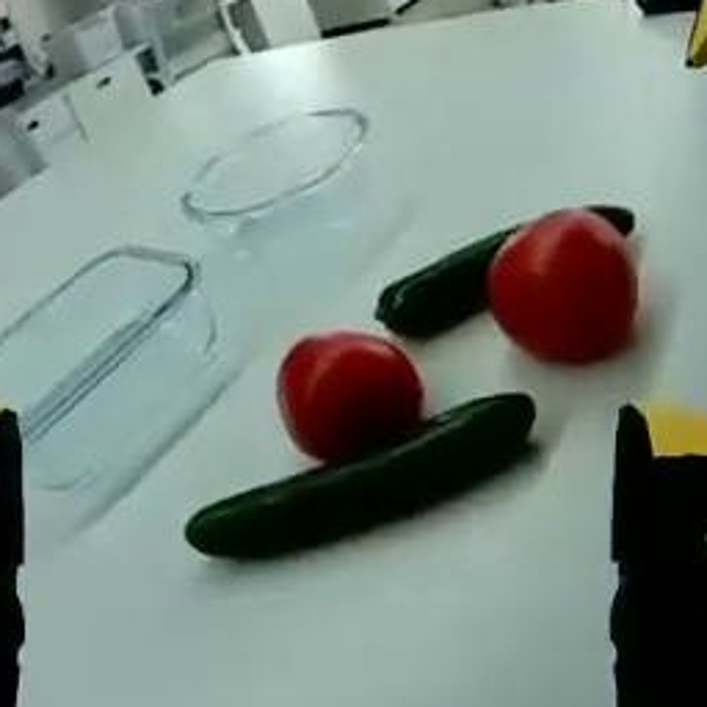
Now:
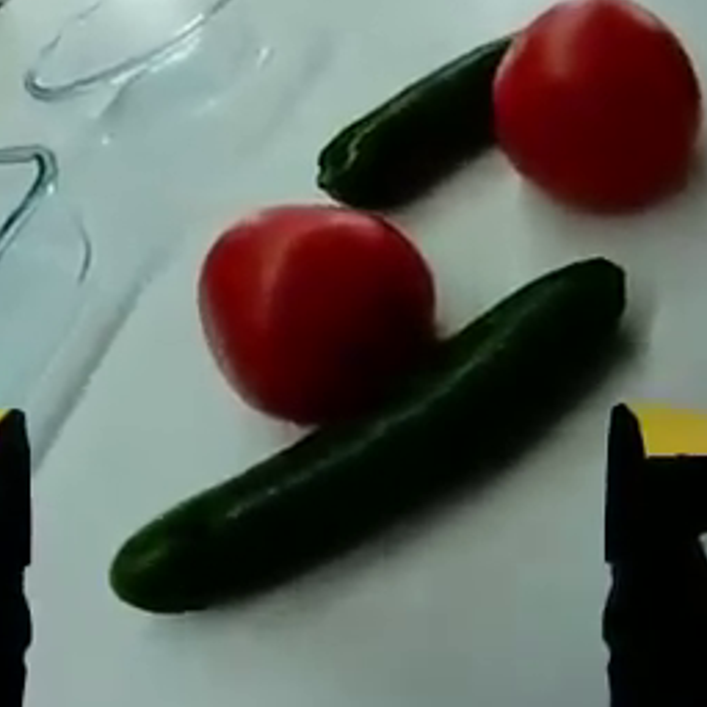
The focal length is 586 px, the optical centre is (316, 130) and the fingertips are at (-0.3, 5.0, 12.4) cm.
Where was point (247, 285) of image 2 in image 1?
[304, 375]
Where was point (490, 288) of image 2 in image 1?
[453, 399]
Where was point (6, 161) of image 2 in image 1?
[162, 261]
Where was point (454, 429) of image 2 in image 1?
[401, 480]
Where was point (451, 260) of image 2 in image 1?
[442, 378]
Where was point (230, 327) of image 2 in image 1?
[290, 397]
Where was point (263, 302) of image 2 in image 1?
[312, 386]
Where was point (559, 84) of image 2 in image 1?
[532, 275]
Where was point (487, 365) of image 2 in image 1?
[430, 443]
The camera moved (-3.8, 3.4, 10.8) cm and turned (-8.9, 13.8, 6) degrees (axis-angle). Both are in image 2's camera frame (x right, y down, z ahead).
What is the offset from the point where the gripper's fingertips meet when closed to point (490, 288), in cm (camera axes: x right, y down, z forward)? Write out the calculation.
Match in image 1: (453, 399)
Lens distortion: too large to triangulate
Estimated depth ≈ 18.7 cm
Right of the camera ≈ 5.9 cm
Down from the camera ≈ 5.4 cm
From the fingertips = (right, down, depth) − fingertips = (5.9, 5.4, 18.7) − (-0.3, 5.0, 12.4) = (6.2, 0.4, 6.3) cm
Between the fingers? no
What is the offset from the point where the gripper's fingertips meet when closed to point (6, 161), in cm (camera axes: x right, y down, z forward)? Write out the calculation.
Match in image 1: (162, 261)
Lens distortion: too large to triangulate
Estimated depth ≈ 27.9 cm
Right of the camera ≈ -16.4 cm
Down from the camera ≈ 1.6 cm
From the fingertips = (right, down, depth) − fingertips = (-16.4, 1.6, 27.9) − (-0.3, 5.0, 12.4) = (-16.1, -3.4, 15.5) cm
Between the fingers? no
